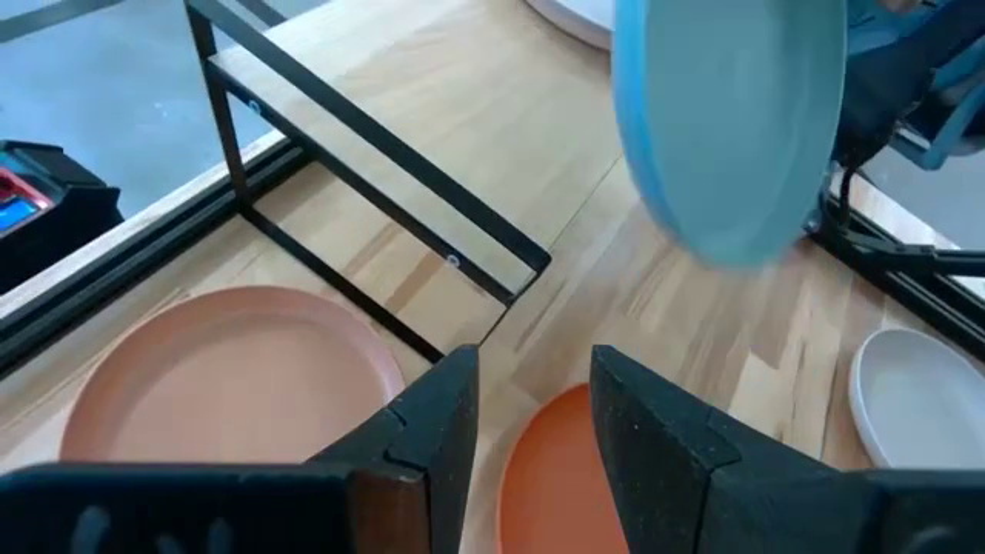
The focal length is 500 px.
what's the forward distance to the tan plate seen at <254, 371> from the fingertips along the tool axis I'd say 18.8 centimeters.
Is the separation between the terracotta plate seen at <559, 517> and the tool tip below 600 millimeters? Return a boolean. True
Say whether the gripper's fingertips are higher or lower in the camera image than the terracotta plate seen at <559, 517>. In the camera image, the gripper's fingertips appear higher than the terracotta plate seen at <559, 517>.
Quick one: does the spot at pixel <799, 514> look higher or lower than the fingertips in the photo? The spot at pixel <799, 514> is lower in the photo.
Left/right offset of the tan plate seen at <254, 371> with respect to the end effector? Close to 16.9 centimeters to the left.
